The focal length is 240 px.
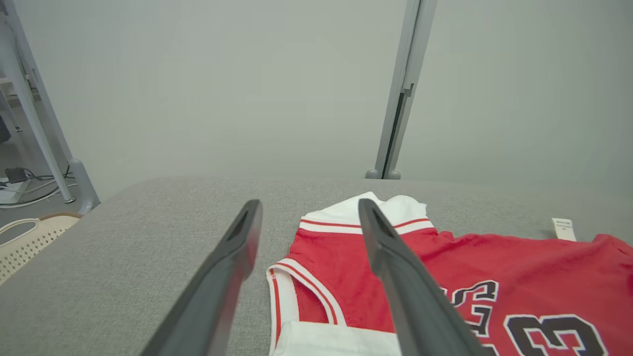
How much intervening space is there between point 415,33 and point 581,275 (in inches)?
24.64

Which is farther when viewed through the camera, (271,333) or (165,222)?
(165,222)

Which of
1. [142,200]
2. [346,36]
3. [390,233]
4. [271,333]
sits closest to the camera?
[390,233]

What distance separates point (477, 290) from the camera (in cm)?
22.9

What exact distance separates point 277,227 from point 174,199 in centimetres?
18.6

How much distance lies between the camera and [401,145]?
2.526ft

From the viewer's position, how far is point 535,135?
2.462 ft

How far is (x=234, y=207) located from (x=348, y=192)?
185mm

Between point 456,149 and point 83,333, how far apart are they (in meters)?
0.91

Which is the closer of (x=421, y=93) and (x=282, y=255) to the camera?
(x=282, y=255)

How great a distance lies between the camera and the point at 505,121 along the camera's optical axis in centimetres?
73.0

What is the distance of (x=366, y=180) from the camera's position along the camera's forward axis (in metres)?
0.47

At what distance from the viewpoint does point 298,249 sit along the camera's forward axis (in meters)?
0.27

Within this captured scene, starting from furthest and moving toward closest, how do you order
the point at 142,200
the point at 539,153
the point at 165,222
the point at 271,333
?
the point at 539,153
the point at 142,200
the point at 165,222
the point at 271,333

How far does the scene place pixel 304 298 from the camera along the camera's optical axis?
0.739 feet

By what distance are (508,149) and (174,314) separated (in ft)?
3.23

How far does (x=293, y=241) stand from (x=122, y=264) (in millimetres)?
187

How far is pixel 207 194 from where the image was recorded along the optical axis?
1.277 feet

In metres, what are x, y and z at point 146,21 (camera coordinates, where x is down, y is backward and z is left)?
(-0.427, -0.585, 0.435)

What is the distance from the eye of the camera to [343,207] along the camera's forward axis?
0.34 m

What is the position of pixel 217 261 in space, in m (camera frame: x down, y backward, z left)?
(0.022, -0.072, 0.030)

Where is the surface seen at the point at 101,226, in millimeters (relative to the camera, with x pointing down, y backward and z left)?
(51, -316, 294)

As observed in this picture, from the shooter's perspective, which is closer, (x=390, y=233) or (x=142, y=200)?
(x=390, y=233)
